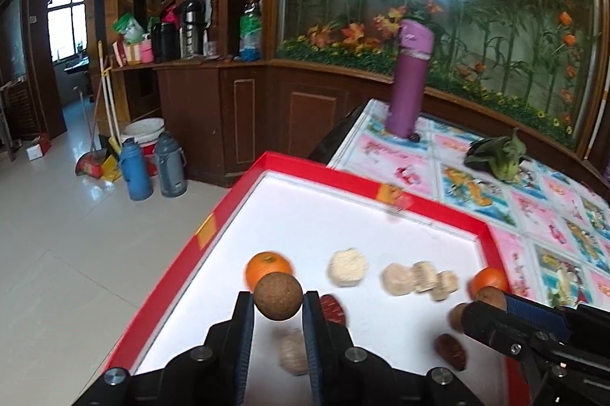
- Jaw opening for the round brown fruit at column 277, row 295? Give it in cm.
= 2.0
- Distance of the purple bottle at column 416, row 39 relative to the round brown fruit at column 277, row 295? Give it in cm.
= 47.2
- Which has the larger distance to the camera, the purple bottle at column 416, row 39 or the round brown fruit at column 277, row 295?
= purple bottle
